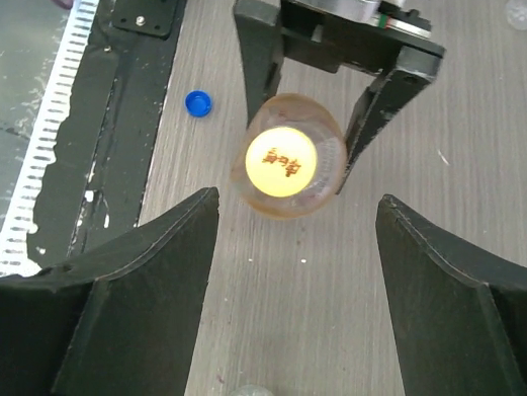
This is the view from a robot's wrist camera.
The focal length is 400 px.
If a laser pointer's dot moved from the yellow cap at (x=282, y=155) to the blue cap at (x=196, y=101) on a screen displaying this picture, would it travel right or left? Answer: left
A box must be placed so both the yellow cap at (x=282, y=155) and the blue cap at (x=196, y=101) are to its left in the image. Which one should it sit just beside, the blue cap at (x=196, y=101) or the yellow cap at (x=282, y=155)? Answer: the yellow cap
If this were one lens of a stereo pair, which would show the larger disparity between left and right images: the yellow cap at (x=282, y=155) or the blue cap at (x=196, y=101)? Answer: the yellow cap
